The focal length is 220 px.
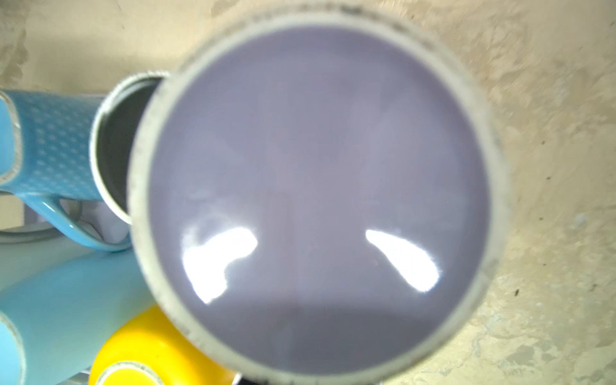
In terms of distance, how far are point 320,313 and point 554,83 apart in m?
0.249

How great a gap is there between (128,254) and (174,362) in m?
0.118

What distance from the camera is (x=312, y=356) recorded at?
0.064 metres

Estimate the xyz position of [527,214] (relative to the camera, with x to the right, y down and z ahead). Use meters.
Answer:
(0.185, 0.019, 0.179)

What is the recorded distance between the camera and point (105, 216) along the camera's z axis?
233 mm

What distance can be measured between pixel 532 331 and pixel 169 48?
0.410m

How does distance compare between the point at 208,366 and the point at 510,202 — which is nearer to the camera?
the point at 208,366

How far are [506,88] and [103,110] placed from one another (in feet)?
0.936

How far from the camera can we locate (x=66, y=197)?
149mm

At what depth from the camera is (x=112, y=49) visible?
0.745 feet

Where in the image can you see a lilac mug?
(317, 186)

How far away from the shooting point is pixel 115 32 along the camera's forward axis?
0.741 ft

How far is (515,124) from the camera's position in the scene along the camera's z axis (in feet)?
0.586

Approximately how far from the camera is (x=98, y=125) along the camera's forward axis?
0.387 ft

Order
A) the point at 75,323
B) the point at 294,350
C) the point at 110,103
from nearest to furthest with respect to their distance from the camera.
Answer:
the point at 294,350
the point at 110,103
the point at 75,323

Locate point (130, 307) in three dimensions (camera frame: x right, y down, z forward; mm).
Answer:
(-140, 88, 173)

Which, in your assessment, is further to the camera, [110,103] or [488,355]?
[488,355]

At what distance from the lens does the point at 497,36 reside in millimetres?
178
